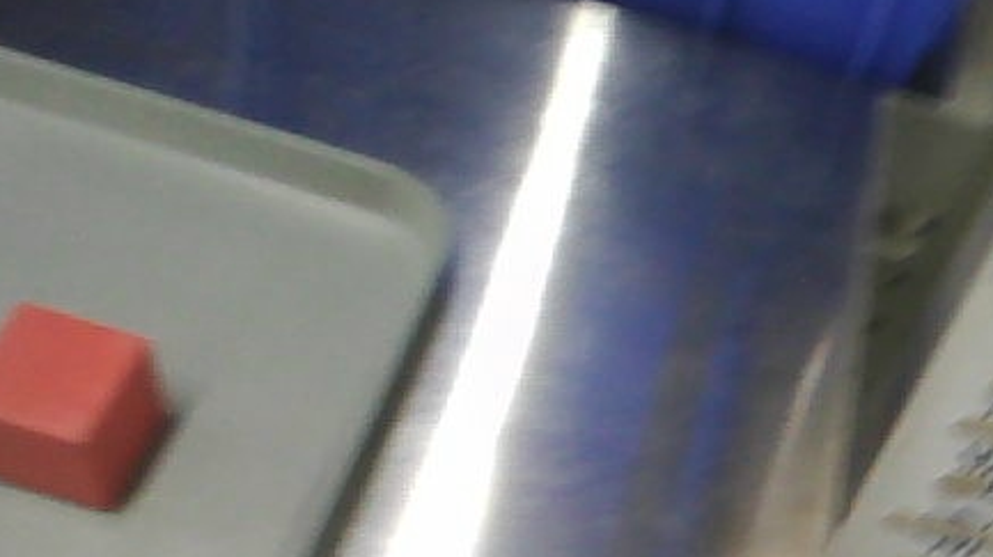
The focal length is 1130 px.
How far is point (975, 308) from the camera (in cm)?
74.1
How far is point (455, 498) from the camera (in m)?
0.326
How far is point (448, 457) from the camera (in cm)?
33.3
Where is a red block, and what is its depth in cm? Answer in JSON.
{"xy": [60, 409], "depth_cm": 28.0}
